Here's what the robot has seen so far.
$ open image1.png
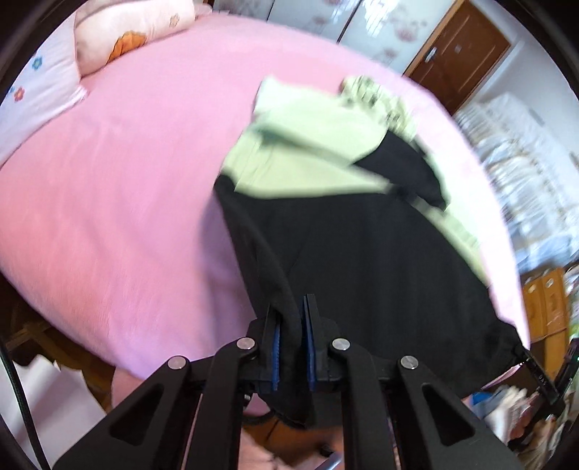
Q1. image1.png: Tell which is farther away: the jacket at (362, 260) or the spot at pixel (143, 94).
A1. spot at pixel (143, 94)

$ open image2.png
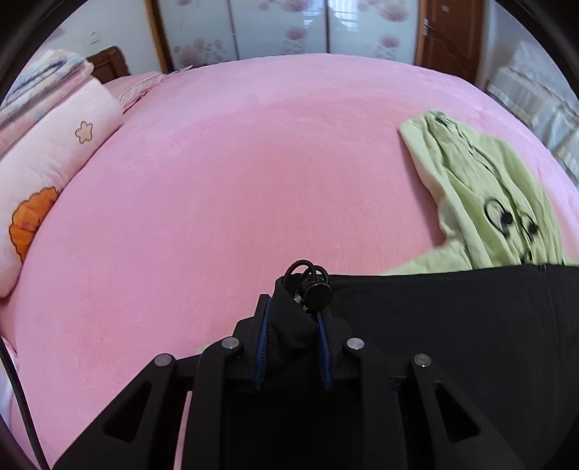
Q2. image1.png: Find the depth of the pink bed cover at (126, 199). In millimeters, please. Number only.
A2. 184

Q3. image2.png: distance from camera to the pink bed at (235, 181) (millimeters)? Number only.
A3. 214

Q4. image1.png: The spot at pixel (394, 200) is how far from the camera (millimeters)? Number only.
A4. 277

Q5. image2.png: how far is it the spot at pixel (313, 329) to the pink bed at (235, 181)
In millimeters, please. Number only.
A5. 170

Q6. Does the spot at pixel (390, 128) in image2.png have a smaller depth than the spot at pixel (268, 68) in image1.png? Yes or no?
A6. Yes

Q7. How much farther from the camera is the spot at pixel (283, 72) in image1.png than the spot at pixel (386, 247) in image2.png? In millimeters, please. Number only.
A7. 276

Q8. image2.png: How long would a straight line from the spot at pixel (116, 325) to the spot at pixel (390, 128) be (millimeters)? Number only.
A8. 394

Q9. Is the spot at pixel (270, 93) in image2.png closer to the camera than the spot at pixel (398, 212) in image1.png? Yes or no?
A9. No

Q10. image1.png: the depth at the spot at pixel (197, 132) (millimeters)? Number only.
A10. 249

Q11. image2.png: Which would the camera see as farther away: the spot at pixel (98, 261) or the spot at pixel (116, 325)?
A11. spot at pixel (98, 261)

